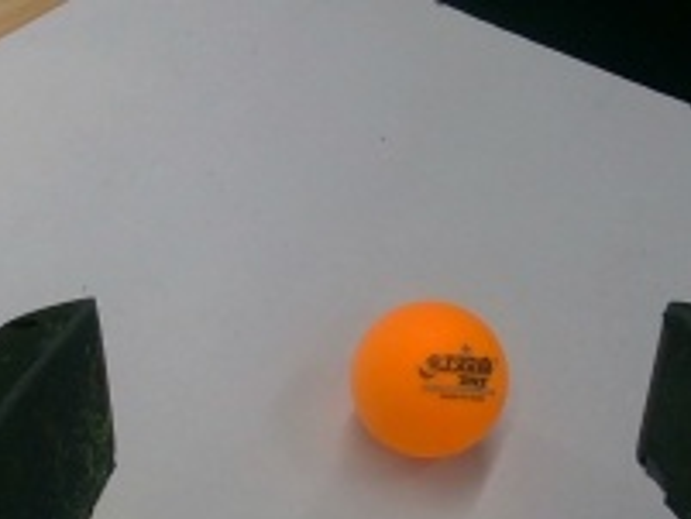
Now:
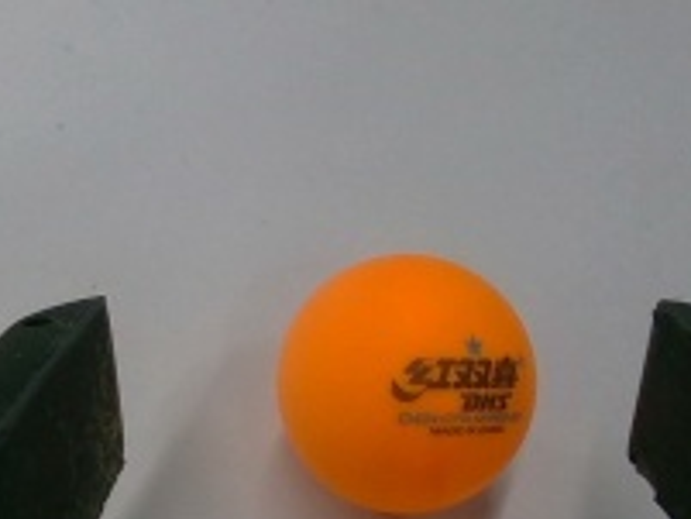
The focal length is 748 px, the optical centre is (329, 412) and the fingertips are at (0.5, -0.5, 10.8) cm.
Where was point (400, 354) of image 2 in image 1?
[422, 352]
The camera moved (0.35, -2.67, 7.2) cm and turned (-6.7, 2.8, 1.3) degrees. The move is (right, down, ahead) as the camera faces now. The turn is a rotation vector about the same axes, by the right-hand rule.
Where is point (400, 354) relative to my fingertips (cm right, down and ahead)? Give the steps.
In image 1: (422, 352)
Lens distortion: small
Without the rotation = (422, 352) rotated by (6.7, -2.8, -1.3) degrees = (384, 262)
Shift in y = 262 − 354 = -92 px
Pixels from centre = 262 − 412 = -150 px
Depth = (focal length × move down − pixels from centre × move ahead) / shift = (748 × (-2.67) − (-150) × 7.2) / (-92) = (-1997.16 − (-1080)) / (-92) = -917.16 / (-92) = 10.0 cm
Right of the camera = (x − centre x) × depth / focal length = (400 − 329) × 10.0 / 748 = 0.9 cm
Down from the camera = (y − centre y) × depth / focal length = (354 − 412) × 10.0 / 748 = -0.8 cm
From the fingertips = (right, down, depth) − fingertips = (0.9, -0.8, 10.0) − (0.5, -0.5, 10.8) = (0.4, -0.3, -0.8) cm
Is that point where the fingertips would close? yes
